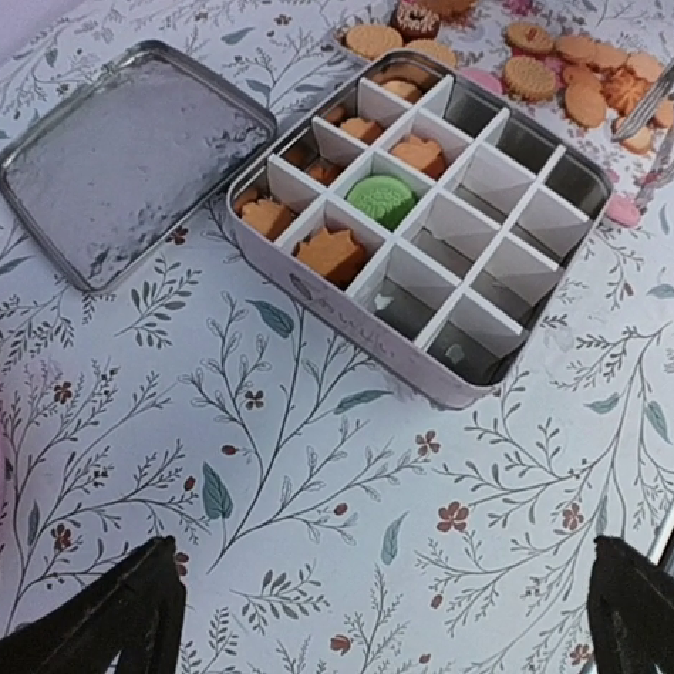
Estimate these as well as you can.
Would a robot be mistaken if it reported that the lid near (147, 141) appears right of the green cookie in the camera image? Yes
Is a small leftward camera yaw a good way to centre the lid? Yes
